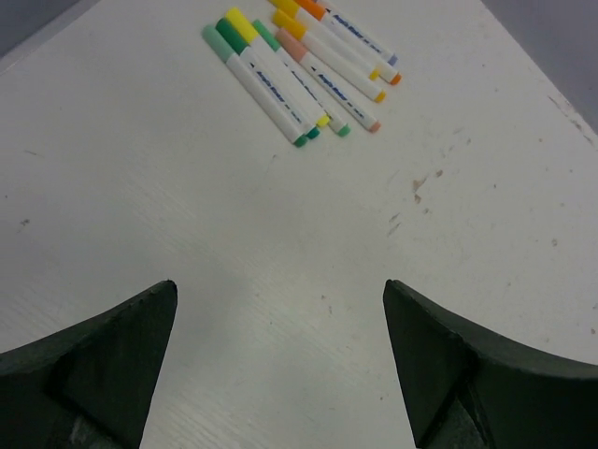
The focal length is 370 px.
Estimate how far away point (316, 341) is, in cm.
30.0
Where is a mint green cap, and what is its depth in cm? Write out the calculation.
Location: (210, 35)
Endpoints: (205, 28), (229, 57)
Size in the image = √((229 − 205)² + (57 − 28)²) = 38 px
Actual size ≈ 3.1 cm
Depth = focal length × actual size ÷ size in the image = 370 × 3.1 ÷ 38 = 30.2 cm
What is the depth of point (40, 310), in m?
0.243
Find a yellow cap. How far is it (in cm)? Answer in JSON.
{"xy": [235, 16], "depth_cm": 30.1}
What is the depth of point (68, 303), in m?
0.249
